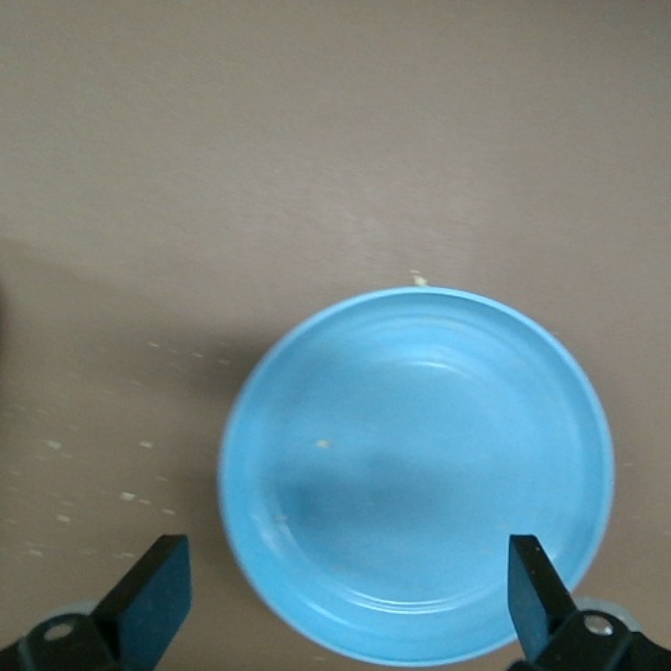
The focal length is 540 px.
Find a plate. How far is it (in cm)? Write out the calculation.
Location: (415, 469)
Edge pixels: (266, 601), (563, 348)
Size in pixels = √((563 - 266)² + (601 - 348)²) = 390 px
True size ≈ 19.8 cm
Distance from the camera = focal length · true size / size in pixels = 540 · 19.8 / 390 = 27.4 cm
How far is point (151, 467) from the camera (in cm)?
29.1
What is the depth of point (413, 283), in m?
0.290
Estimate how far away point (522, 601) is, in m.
0.134
